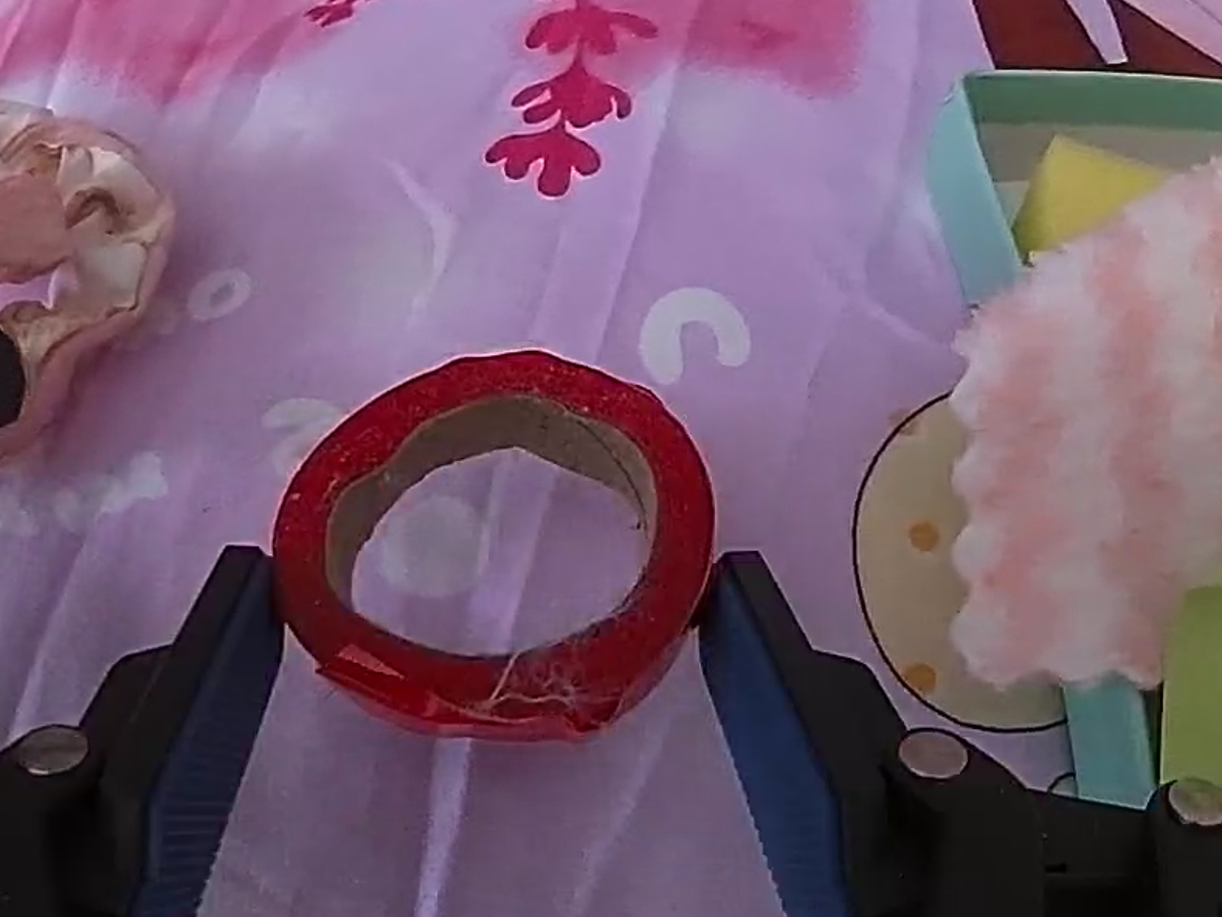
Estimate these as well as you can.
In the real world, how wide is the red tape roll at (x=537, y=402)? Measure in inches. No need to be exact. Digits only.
2

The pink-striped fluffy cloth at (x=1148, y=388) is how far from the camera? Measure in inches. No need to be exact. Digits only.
4

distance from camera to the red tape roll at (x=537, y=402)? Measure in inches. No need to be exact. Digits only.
5

